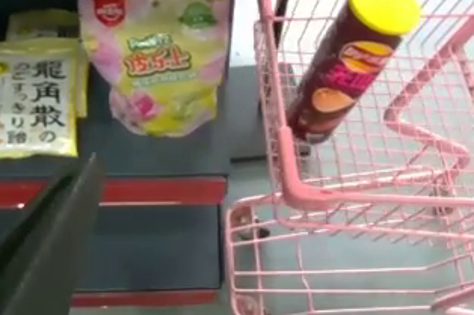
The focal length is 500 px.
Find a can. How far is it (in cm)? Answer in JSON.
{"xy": [379, 14], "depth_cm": 44.4}
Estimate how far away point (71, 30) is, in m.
0.75
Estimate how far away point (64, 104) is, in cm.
68.6
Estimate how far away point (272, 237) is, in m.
1.17
